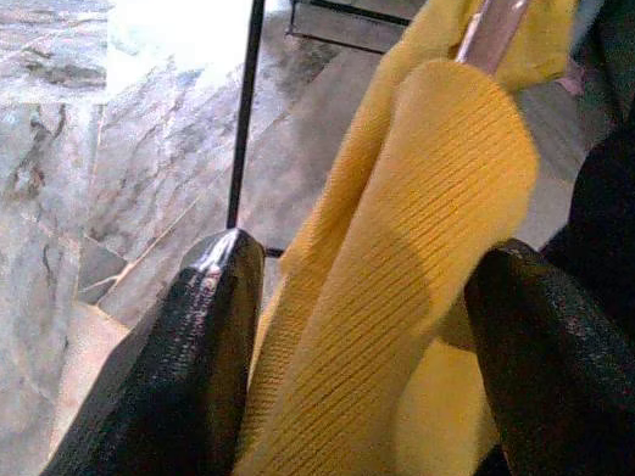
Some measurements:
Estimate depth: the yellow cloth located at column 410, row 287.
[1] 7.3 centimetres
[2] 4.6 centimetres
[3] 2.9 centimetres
[1]
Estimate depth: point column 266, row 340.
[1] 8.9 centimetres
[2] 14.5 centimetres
[1]
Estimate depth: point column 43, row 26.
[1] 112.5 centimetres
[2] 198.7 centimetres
[1]
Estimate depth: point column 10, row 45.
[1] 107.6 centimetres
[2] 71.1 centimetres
[1]
